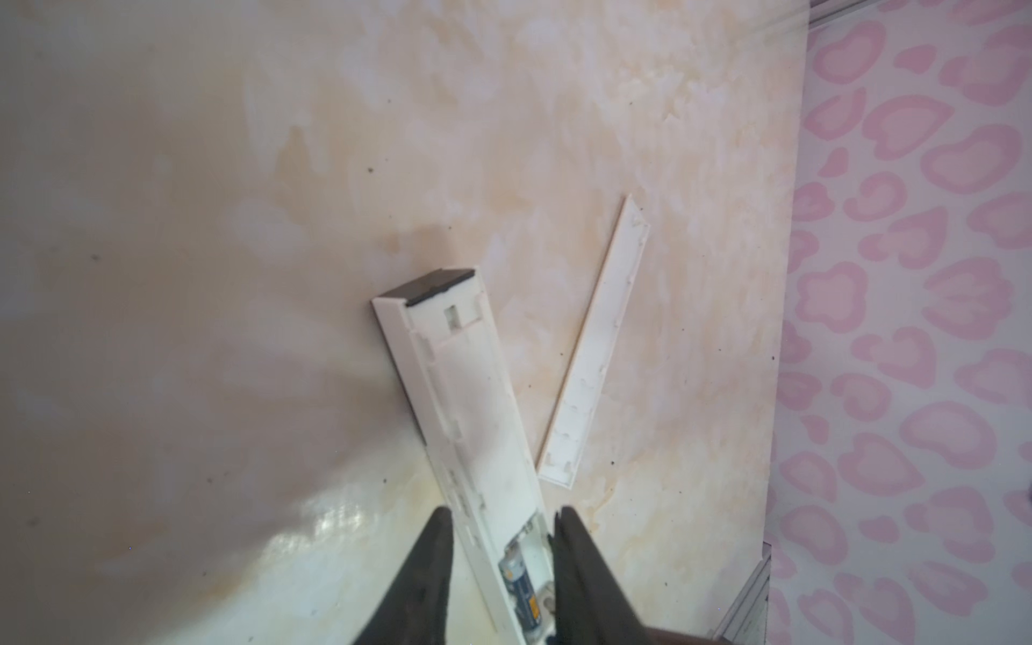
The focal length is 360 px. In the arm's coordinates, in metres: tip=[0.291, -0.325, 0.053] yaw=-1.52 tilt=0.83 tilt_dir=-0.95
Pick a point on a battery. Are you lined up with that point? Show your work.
Battery: at (514, 567)
Where the gripper would land if it went straight down: (413, 472)
Offset right in the picture ≈ 0.027 m
Offset up in the picture ≈ -0.033 m
Picture right, in the arm's axes = (cos(yaw), sin(yaw)) = (cos(-1.52), sin(-1.52)) = (0.051, -0.999)
Picture up, in the arm's axes = (-sin(yaw), cos(yaw)) = (0.999, 0.051)
Move = offset right × picture right + offset up × picture up = 0.027 × (0.051, -0.999) + (-0.033) × (0.999, 0.051) = (-0.032, -0.029) m
Goal = tip + move = (0.291, -0.325) + (-0.032, -0.029) = (0.259, -0.354) m
Distance to move = √((-0.032)² + (-0.029)²) = 0.043 m
Lined up (within 0.02 m)? 0.043 ≥ 0.02, so no
